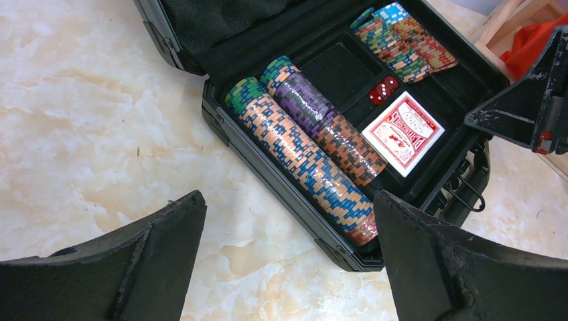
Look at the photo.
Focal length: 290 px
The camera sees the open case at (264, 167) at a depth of 0.249 meters.
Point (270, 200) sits 0.278 meters from the camera.
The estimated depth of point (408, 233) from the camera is 0.105 meters.
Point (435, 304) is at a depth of 0.086 meters.
